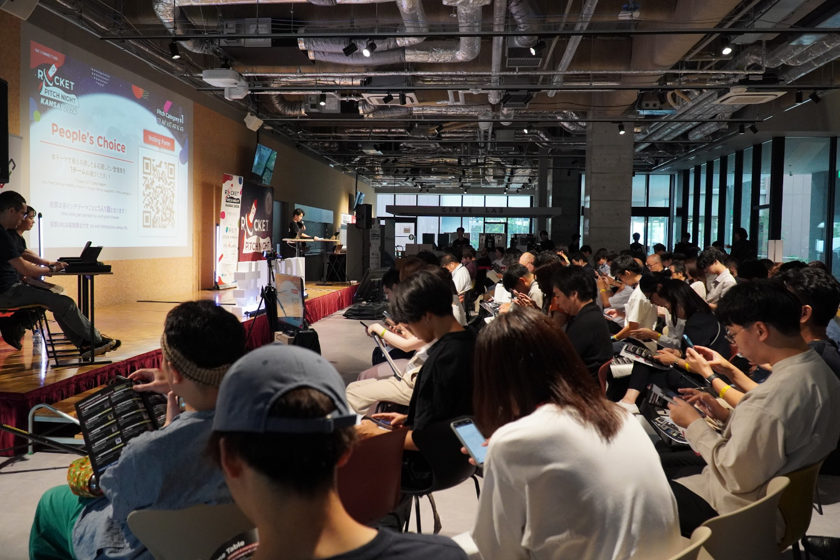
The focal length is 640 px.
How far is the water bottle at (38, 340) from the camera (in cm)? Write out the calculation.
Edges: (37, 329), (38, 355)
Real size ≈ 22.9 cm
Size in the image = √((38 − 37)² + (355 − 329)²) = 26 px
Distance from the camera = focal length × real size / size in the image = 640 × 22.9 / 26 = 563.7 cm
